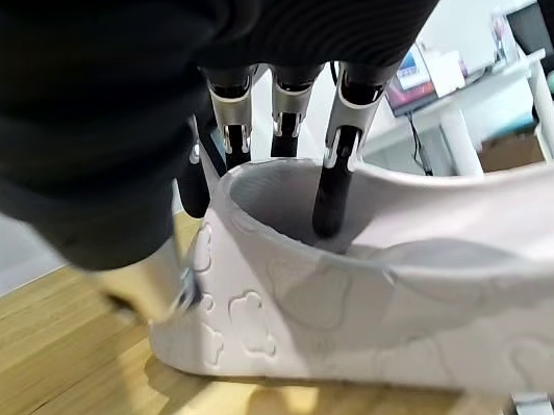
Along the viewing direction, how far away is the point at <177, 283>? [cm] Answer: 10.5
how far away is the point at <368, 255> from the camera in this shot
[cm] Answer: 14.0
Guess how far the point at <404, 23> is from the lens. [cm] Answer: 7.4
I need to know if the point at <205, 242> is closer than 6.8 cm to the camera. Reply YES or NO. Answer: NO
In the actual world, the point at <177, 283> is how far from the point at <205, 242>? [cm] Answer: 1.8
Tell me the distance between the camera and the point at <250, 245>. [cm] Answer: 10.5
How far does the point at <351, 372> lie from the point of view of this shot? [cm] Answer: 9.6
